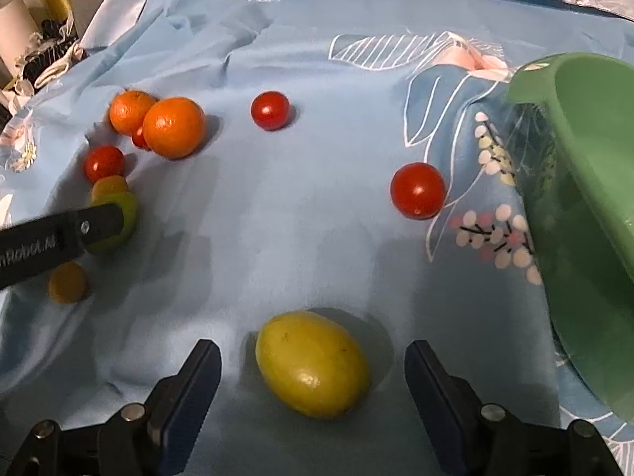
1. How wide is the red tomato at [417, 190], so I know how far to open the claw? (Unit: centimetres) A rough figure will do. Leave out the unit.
3
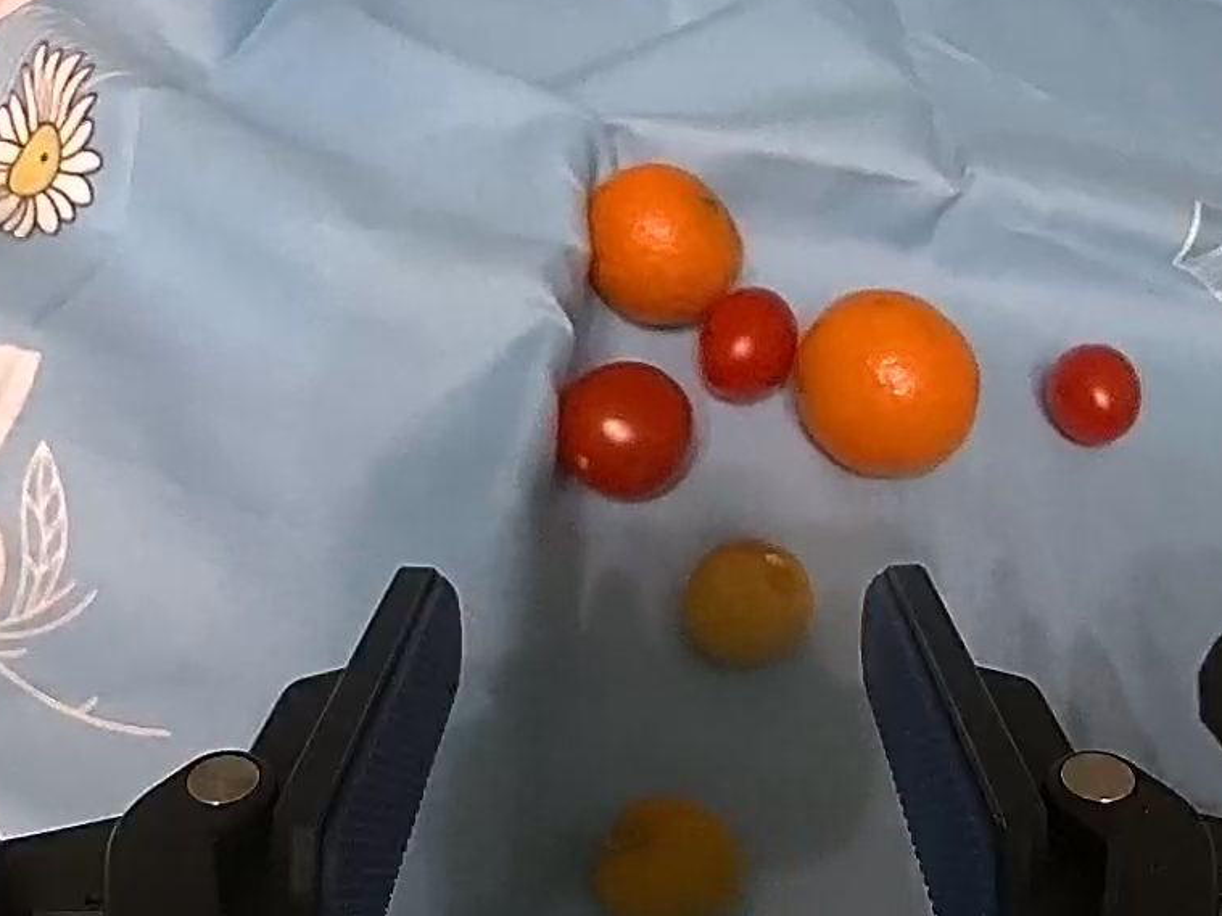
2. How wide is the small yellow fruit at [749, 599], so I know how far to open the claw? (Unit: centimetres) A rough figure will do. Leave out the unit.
3
